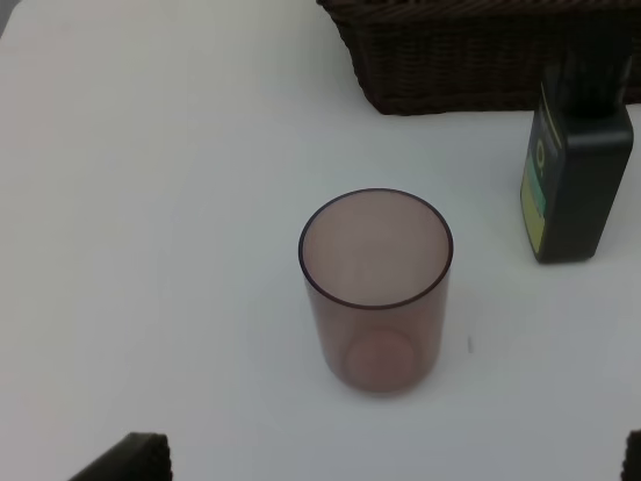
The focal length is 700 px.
If the dark bottle at (x=582, y=138) is to end up where the mauve cup is now, must it go left or right in the camera view?
[a] left
[b] right
a
In a right-to-left scan of the image, is the dark basket at (x=426, y=57) met after or before the midpoint?
[a] before
[b] after
a
To bring the dark bottle at (x=582, y=138) horizontally closer to the mauve cup, is moving it rightward in the image the wrong way?
[a] no
[b] yes
b
